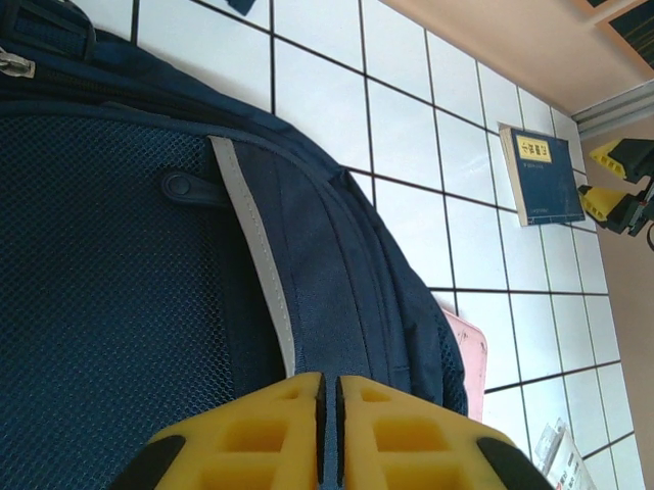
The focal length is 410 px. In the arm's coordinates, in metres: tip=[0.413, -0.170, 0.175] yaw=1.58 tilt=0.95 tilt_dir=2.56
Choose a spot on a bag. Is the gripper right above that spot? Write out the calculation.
Bag: pixel (196, 259)
Where the gripper would land: (188, 380)
Error right in the picture ≈ -0.002 m
Error up in the picture ≈ 0.051 m
Picture right, in the arm's axes = (cos(yaw), sin(yaw)) = (cos(1.58), sin(1.58)) = (-0.009, 1.000)
Picture up, in the arm's axes = (-sin(yaw), cos(yaw)) = (-1.000, -0.009)
Move = error right × picture right + error up × picture up = -0.002 × (-0.009, 1.000) + 0.051 × (-1.000, -0.009) = (-0.051, -0.002) m
Target = tip + move = (0.413, -0.170) + (-0.051, -0.002) = (0.362, -0.172) m
Distance to move = √((-0.051)² + (-0.002)²) = 0.051 m
Lined up (within 0.02 m)? 0.051 ≥ 0.02, so no
